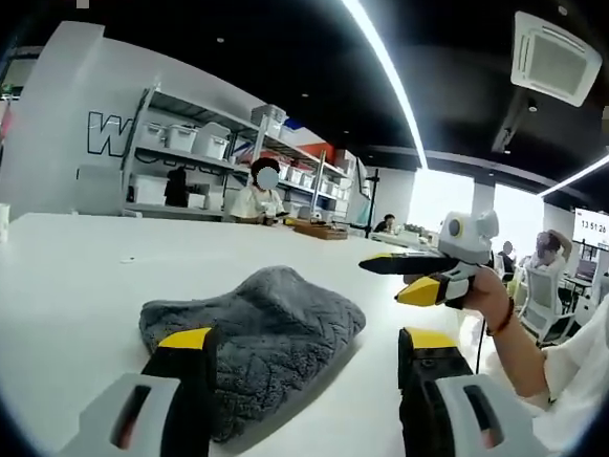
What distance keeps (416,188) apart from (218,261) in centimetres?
582.4

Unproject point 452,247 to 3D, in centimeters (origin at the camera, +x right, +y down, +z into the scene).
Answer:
(20.4, 2.6, 25.7)

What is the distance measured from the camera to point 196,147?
2047 mm

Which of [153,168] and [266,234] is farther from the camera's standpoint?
[153,168]

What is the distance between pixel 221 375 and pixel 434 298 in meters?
0.199

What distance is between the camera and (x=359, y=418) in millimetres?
137

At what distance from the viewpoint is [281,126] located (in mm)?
2995

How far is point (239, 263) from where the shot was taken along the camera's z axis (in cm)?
54.0

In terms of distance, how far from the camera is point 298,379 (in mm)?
146

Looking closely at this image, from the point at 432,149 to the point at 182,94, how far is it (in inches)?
202.19

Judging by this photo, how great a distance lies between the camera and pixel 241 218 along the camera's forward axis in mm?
1665

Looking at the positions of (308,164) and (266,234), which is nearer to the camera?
(266,234)

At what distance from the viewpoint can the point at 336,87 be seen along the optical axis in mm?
2919

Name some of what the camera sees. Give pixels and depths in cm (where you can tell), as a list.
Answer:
- white counter [60, 286]
- grey towel [254, 328]: 19.6 cm

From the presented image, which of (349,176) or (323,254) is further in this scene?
(349,176)

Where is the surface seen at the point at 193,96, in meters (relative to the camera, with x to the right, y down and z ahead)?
(-1.440, -1.720, 2.253)

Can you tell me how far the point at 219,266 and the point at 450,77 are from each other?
3.322 metres

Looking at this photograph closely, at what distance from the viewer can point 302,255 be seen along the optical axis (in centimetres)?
79.2
